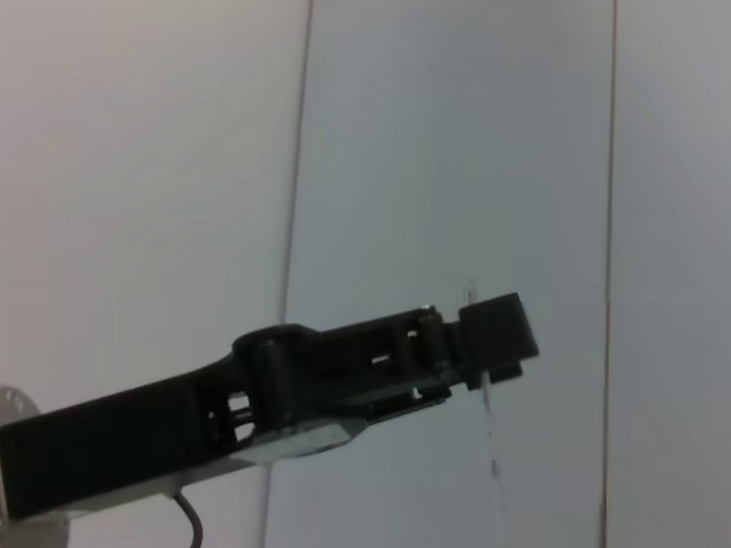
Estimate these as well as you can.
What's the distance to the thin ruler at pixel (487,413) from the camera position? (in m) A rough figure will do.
Close to 0.63 m.
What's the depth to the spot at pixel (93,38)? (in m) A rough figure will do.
That's 0.79 m.
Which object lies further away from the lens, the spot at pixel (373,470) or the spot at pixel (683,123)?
I think the spot at pixel (373,470).
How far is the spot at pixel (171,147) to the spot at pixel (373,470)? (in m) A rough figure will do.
Roughly 0.39 m.
